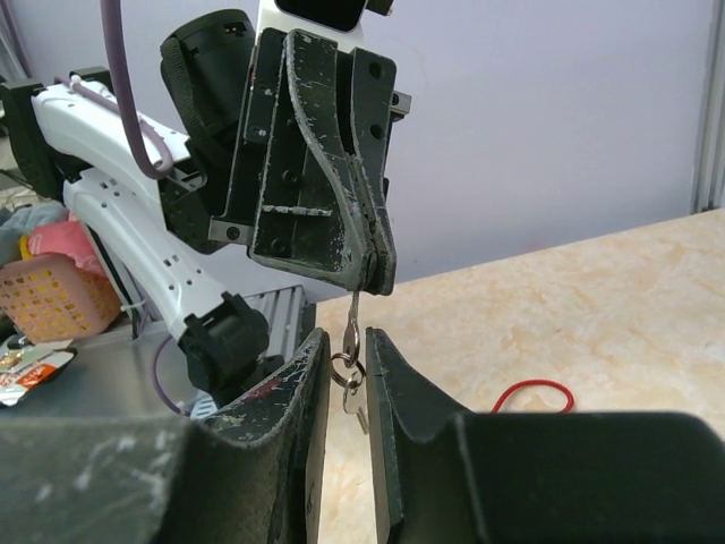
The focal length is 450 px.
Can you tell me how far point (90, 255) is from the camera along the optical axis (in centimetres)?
73.1

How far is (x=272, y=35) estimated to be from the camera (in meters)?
0.190

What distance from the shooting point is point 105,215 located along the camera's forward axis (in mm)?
449

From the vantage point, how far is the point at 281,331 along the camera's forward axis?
0.695 metres

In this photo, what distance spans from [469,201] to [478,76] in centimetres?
19.8

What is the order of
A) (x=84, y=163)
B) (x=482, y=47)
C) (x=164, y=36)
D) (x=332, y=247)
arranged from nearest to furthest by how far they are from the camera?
(x=332, y=247) < (x=84, y=163) < (x=164, y=36) < (x=482, y=47)

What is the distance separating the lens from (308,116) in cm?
17.3

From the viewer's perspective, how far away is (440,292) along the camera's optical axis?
689 mm

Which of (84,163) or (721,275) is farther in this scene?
(721,275)

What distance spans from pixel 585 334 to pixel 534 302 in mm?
94

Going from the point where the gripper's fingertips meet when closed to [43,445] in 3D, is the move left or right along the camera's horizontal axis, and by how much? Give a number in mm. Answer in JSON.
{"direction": "left", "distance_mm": 20}

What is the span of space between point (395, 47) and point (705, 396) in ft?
1.902

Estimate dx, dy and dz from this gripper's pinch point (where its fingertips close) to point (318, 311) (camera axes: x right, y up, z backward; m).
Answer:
(-0.067, -0.038, -0.580)

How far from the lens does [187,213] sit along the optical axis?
31.7 cm

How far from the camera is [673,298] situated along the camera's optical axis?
21.75 inches

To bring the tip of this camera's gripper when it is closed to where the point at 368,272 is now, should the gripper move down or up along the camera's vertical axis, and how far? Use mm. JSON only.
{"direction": "up", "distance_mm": 21}

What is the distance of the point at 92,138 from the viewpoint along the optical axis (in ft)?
1.282

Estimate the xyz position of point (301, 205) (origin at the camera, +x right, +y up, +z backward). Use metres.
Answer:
(-0.026, 0.030, -0.192)

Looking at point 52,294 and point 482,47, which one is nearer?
point 482,47

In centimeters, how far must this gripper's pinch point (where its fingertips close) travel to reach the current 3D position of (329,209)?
4.8

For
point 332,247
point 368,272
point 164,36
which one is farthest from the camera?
point 164,36

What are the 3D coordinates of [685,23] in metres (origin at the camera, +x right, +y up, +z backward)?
(0.483, 0.377, -0.656)

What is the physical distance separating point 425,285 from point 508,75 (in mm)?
347

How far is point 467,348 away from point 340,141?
0.438 metres

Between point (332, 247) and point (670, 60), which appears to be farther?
point (670, 60)

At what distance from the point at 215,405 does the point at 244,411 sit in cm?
48.0

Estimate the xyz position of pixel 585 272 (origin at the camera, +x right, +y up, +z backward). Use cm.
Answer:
(32.7, 0.5, -64.8)
